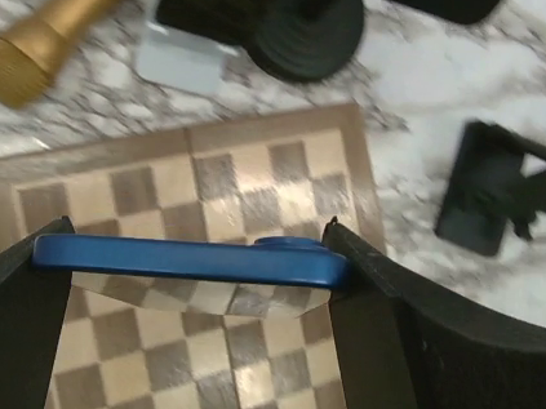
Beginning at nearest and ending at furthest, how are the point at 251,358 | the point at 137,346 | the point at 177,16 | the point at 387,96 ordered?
the point at 177,16, the point at 137,346, the point at 251,358, the point at 387,96

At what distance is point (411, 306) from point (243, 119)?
29.8 centimetres

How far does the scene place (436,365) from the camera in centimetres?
7.4

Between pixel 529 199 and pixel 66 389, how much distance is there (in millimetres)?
370

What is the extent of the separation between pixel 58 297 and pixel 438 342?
96 mm

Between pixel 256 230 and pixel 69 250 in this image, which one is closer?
pixel 69 250

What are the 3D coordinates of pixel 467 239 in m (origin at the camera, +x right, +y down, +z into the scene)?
(0.171, 0.030, 0.470)

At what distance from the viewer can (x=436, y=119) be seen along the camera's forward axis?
46.6cm

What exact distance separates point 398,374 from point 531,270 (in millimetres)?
473

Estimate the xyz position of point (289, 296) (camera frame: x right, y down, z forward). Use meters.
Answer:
(0.004, 0.024, 0.135)

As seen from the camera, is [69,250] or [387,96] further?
[387,96]

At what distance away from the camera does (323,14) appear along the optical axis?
1.285 feet

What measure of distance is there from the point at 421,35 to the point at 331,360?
29.2cm

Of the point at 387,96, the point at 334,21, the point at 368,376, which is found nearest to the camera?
the point at 368,376

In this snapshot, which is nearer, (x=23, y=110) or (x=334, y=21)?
(x=23, y=110)

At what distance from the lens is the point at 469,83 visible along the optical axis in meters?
0.480

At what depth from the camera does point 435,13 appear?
0.890ft

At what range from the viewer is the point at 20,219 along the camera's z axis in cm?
31.4

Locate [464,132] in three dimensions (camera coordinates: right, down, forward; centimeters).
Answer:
(17.3, -6.7, 47.5)

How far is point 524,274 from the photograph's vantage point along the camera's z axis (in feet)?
1.652

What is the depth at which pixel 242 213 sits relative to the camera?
0.371 metres

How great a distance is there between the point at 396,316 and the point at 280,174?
0.296 meters

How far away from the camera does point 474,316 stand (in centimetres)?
8.3
